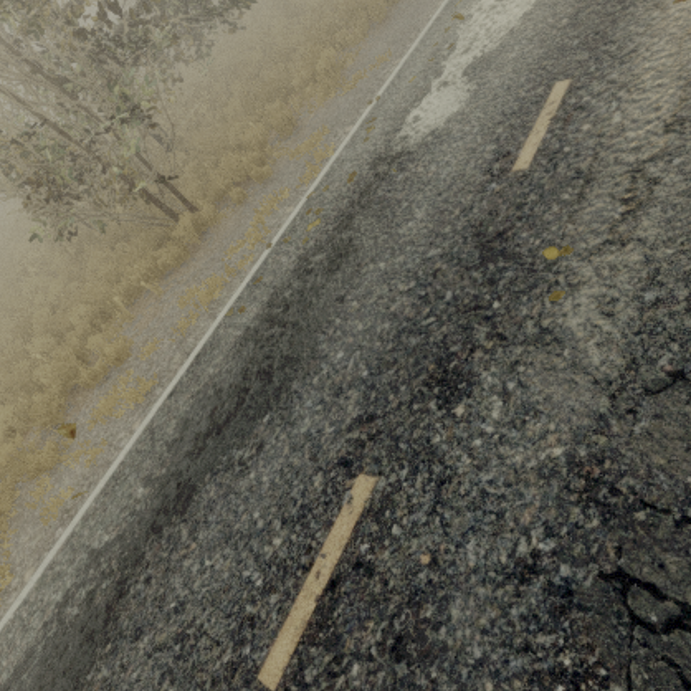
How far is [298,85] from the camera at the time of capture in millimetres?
12230

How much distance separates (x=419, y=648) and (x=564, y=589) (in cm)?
89

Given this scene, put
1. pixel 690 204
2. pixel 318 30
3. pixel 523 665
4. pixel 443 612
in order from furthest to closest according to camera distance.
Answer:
1. pixel 318 30
2. pixel 690 204
3. pixel 443 612
4. pixel 523 665

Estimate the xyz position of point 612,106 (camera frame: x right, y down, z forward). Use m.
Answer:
(2.62, -2.34, 5.20)

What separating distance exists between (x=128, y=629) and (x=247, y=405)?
217 centimetres

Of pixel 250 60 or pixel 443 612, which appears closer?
pixel 443 612

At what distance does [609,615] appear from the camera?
2.63 meters

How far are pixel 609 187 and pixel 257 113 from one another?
32.1ft

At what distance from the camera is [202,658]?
3.74 metres

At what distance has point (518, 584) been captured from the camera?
293 cm

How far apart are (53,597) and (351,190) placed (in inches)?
230

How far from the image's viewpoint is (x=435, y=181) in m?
6.12

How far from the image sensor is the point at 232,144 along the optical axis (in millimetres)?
11932

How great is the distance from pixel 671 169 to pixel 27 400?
31.8 ft

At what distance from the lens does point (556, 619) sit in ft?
8.97

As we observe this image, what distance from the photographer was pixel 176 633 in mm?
4017

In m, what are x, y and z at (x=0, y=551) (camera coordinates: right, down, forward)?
(-4.37, 2.61, 6.73)

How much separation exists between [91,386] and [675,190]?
795 centimetres

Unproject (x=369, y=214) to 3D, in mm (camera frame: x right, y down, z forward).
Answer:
(297, -1611, 6521)

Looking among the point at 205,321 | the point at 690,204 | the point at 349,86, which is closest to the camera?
the point at 690,204

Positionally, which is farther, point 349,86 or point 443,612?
point 349,86

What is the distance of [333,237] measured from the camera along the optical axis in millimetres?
6687

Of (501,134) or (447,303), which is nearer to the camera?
(447,303)
